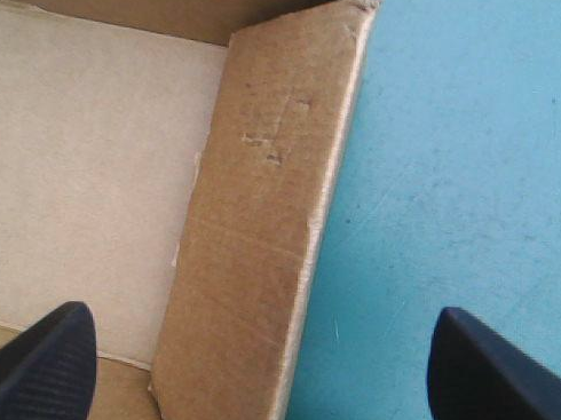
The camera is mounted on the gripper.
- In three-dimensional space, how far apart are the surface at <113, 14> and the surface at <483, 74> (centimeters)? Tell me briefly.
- The straight-line distance between the surface at <113, 14> and the surface at <483, 74> is 19.5 centimeters.
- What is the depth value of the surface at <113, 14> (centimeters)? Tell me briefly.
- The distance between the lens and the surface at <113, 14> is 29.4 centimeters.
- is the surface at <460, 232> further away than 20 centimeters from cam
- yes
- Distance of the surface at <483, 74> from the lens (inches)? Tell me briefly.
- In this image, the depth of the surface at <483, 74> is roughly 11.6 inches.
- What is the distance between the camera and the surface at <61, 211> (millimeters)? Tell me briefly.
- The distance from the camera to the surface at <61, 211> is 308 millimeters.
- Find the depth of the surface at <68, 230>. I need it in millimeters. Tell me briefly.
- From where the picture was taken, the surface at <68, 230> is about 307 millimeters away.
